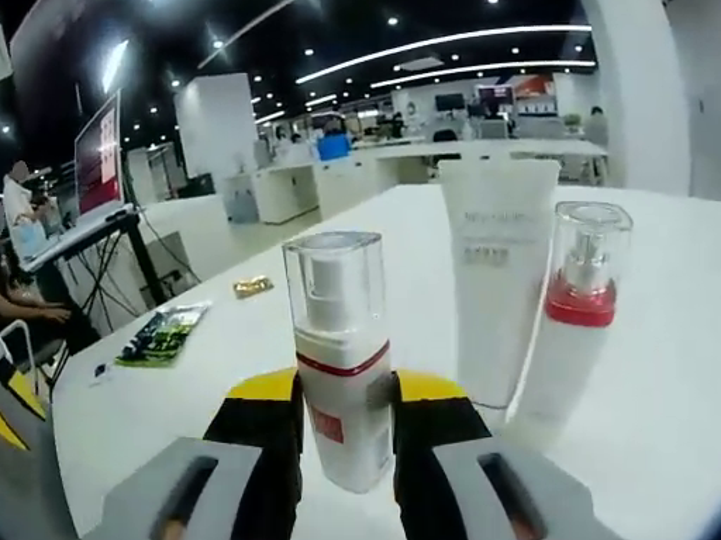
[INFO] Euclidean the white tube at (499, 274)–the surface at (279, 274): 16.8 inches.
[INFO] Euclidean the white pump bottle at (342, 359)–the surface at (158, 130): 243.3 inches.
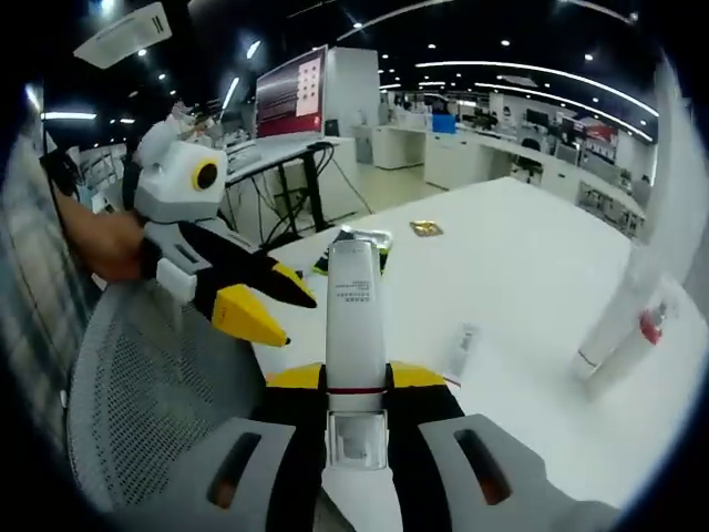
[INFO] Euclidean the white tube at (355, 316)–the table at (521, 256): 17.0 inches.
[INFO] Euclidean the surface at (500, 91)–the surface at (230, 317): 254.3 inches.
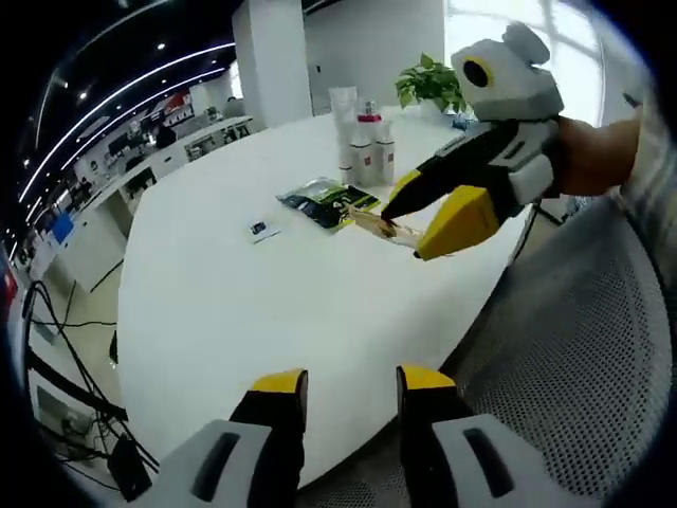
[INFO] Euclidean the counter at (243, 307)–the surface at (404, 162): 18.1 inches.
[INFO] Euclidean the green packet at (328, 200)–the potted plant at (428, 85): 36.0 inches.
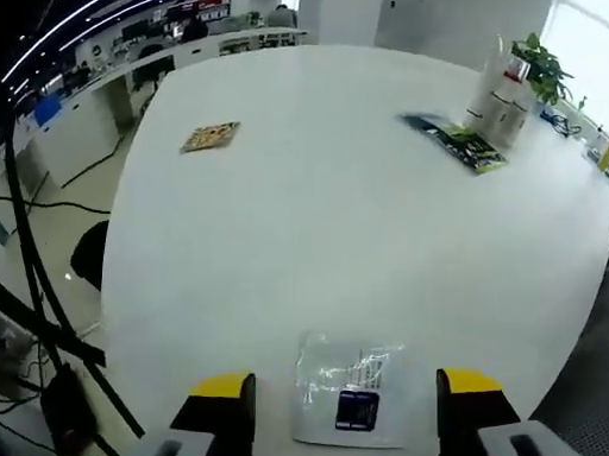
[INFO] Euclidean the white table at (306, 221)–the dark-and-green flat packet at (456, 143): 9.6 inches.
[INFO] Euclidean the small tan packet at (212, 135)–the surface at (199, 157): 1.9 inches.
